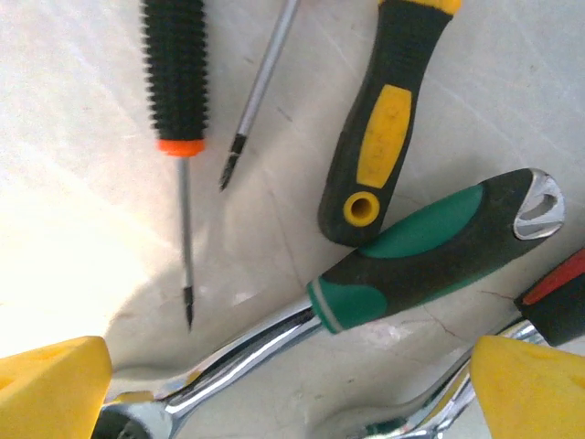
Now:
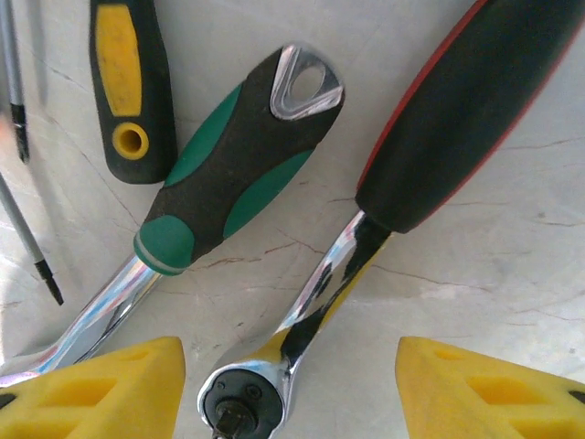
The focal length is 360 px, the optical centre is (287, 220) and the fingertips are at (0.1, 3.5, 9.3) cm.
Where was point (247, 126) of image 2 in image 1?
[486, 234]
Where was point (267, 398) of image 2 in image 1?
out of view
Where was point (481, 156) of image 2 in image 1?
out of view
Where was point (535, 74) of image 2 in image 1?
out of view
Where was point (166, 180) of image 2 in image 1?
[369, 249]
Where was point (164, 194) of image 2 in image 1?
[370, 264]
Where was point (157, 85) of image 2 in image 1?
[399, 165]
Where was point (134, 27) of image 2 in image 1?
[410, 113]
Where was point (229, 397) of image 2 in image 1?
out of view
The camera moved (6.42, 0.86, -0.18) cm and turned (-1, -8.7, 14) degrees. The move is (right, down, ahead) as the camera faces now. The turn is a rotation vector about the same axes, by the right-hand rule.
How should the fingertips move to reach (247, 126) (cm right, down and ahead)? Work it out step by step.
Match in image 1: (486, 234)
Lens distortion: small
Without the rotation = (486, 234) rotated by (1, 8.7, -14) degrees = (561, 168)
Shift in x = 561 - 247 = 314 px
Pixels from centre = 561 - 287 = 274 px
Depth = (focal length * move right - pixels from centre * move ahead) / shift = (360 * 6.42 - 274 * (-0.18)) / 314 = (2311.2 - (-49.32)) / 314 = 2360.52 / 314 = 7.5 cm
Right of the camera = (x - centre x) * depth / focal length = (247 - 287) * 7.5 / 360 = -0.8 cm
Down from the camera = (y - centre y) * depth / focal length = (126 - 220) * 7.5 / 360 = -2.0 cm
From the fingertips = (right, down, depth) - fingertips = (-0.8, -2.0, 7.5) - (0.1, 3.5, 9.3) = (-0.9, -5.5, -1.8) cm
Between the fingers? no
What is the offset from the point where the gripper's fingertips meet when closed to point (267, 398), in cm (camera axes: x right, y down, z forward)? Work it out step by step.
Match in image 1: out of view, so can't triangulate
Depth by eye: about 10.2 cm
Right of the camera = (x - centre x) * depth / focal length = (267 - 287) * 10.2 / 360 = -0.6 cm
Down from the camera = (y - centre y) * depth / focal length = (398 - 220) * 10.2 / 360 = 5.0 cm
From the fingertips = (right, down, depth) - fingertips = (-0.6, 5.0, 10.2) - (0.1, 3.5, 9.3) = (-0.7, 1.5, 0.9) cm
Between the fingers? maybe
